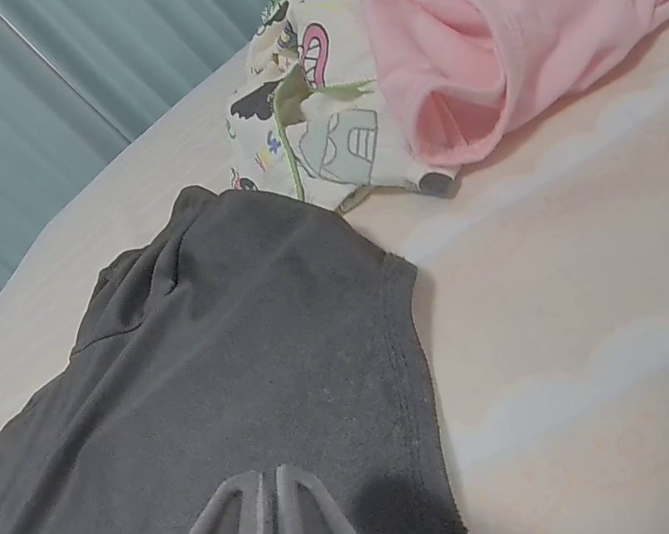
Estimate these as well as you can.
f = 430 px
**Question:** Is pixel 163,493 or is pixel 392,483 the farther one from the camera?
[a] pixel 163,493
[b] pixel 392,483
**Answer:** [a]

**Question:** If I'm looking through this camera, how far away is pixel 0,406?
[a] 0.334 m
[b] 0.192 m
**Answer:** [a]

**Question:** Distance, pixel 425,204 to pixel 0,406?
[a] 0.855 m
[b] 0.429 m
[c] 0.215 m
[d] 1.704 m
**Answer:** [b]

